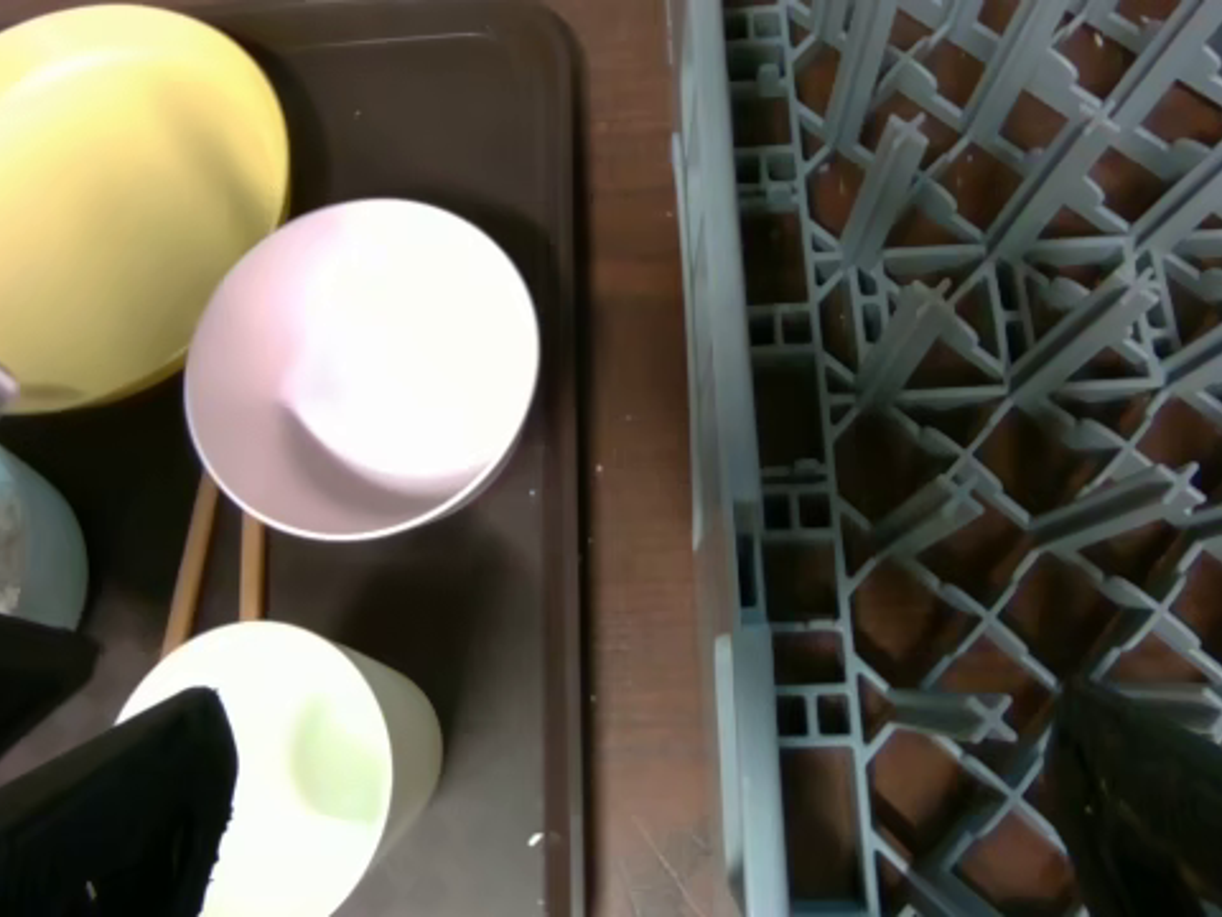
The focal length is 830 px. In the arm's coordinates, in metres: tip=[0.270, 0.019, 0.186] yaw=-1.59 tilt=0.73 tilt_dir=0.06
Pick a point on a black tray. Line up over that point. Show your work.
Black tray: at (423, 87)
Going straight down, the gripper lands at: (667, 728)
Gap right in the picture ≈ -0.100 m
Gap up in the picture ≈ 0.258 m
Picture right, in the arm's axes = (cos(yaw), sin(yaw)) = (cos(-1.59), sin(-1.59)) = (-0.019, -1.000)
Picture up, in the arm's axes = (-sin(yaw), cos(yaw)) = (1.000, -0.019)
Move = gap right · picture right + gap up · picture up = -0.100 · (-0.019, -1.000) + 0.258 · (1.000, -0.019) = (0.260, 0.095) m
Goal = tip + move = (0.270, 0.019) + (0.260, 0.095) = (0.530, 0.114) m
Length of the move = √(0.260² + 0.095²) = 0.277 m
Lined up already (within 0.02 m)? 0.277 ≥ 0.02, so no
